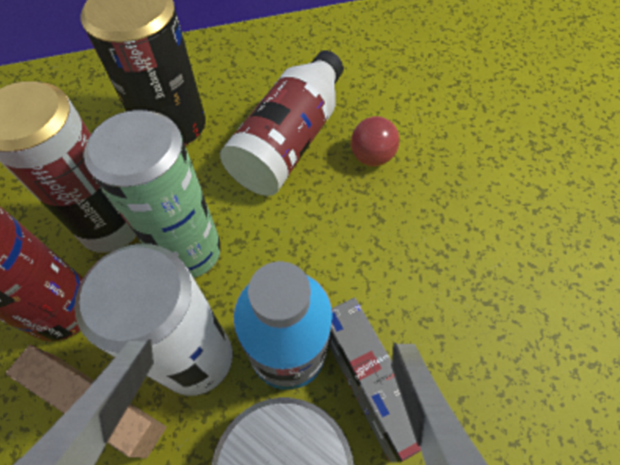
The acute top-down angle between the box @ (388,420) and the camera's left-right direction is 64 degrees.
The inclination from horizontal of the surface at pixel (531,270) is 0 degrees.
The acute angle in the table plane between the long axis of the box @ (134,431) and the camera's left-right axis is 28 degrees.
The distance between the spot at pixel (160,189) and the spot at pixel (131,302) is 7.2 cm.
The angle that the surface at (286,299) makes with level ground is 0 degrees.
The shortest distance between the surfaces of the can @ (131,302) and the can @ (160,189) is 3.6 cm.
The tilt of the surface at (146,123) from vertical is 90 degrees.
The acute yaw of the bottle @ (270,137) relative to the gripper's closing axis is 62 degrees.
